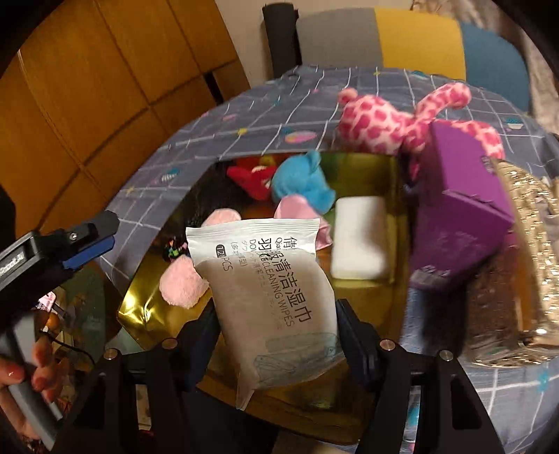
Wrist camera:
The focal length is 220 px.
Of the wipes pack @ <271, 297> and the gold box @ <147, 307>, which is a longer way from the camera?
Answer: the gold box
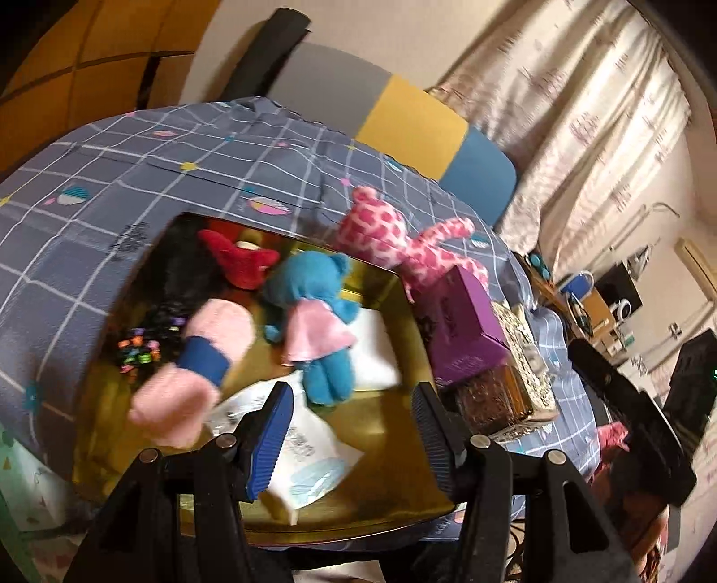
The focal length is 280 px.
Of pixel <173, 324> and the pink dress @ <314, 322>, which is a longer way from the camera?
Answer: the pink dress @ <314, 322>
